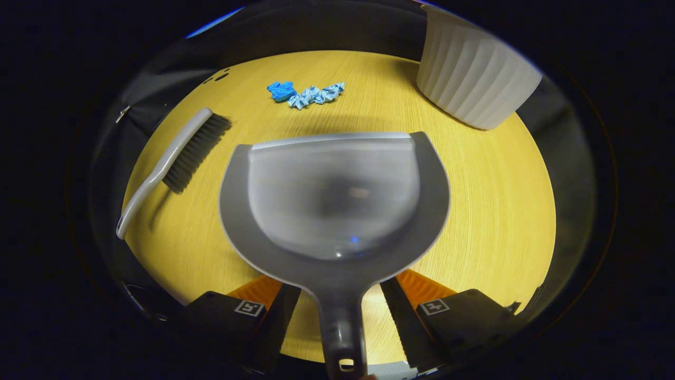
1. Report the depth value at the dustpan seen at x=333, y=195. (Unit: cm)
15.9 centimeters.
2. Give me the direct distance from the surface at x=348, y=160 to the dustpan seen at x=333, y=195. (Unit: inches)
1.7 inches.
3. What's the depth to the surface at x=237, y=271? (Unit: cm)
13.9 centimeters.
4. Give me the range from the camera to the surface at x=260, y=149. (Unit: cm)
16.6 centimeters.
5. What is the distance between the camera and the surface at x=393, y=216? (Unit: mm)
149 millimeters.
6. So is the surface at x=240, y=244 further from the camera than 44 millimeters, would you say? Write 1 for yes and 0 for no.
1
